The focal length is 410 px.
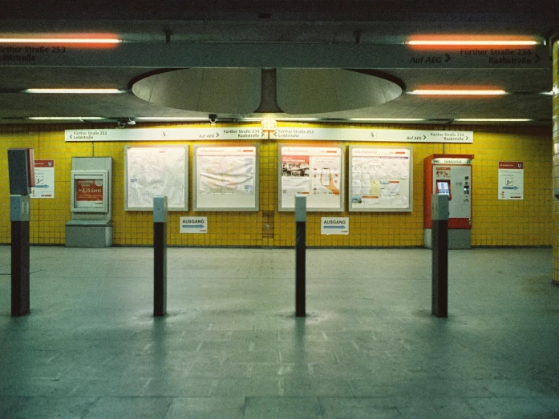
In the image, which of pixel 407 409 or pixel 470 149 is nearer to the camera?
pixel 407 409

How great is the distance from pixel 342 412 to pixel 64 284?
489 cm

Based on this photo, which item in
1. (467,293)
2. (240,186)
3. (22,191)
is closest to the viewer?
(22,191)

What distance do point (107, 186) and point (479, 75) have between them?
899cm

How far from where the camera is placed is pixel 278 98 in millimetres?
9698

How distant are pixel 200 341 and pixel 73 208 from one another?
9218mm

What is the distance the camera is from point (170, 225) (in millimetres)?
11077

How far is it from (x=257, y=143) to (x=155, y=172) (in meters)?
2.81

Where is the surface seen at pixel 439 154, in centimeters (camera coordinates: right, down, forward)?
(416, -145, 1095)

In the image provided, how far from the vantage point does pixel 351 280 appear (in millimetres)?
6307

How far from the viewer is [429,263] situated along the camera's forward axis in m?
8.14

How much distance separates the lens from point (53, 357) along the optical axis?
2.87 meters

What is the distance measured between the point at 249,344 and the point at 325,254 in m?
6.82

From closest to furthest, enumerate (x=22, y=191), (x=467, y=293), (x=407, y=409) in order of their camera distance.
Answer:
(x=407, y=409), (x=22, y=191), (x=467, y=293)

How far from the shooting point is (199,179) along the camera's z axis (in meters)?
10.9

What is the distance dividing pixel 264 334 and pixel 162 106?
23.4 ft

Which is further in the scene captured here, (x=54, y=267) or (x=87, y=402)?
(x=54, y=267)

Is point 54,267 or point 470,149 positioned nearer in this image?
point 54,267

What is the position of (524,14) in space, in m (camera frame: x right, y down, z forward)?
(3.09, -2.46, 5.31)

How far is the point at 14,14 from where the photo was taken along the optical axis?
17.0ft

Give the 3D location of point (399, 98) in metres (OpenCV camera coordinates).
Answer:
(2.46, -2.28, 8.56)

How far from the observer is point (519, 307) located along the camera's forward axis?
4.57 m

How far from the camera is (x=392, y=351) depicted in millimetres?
3105
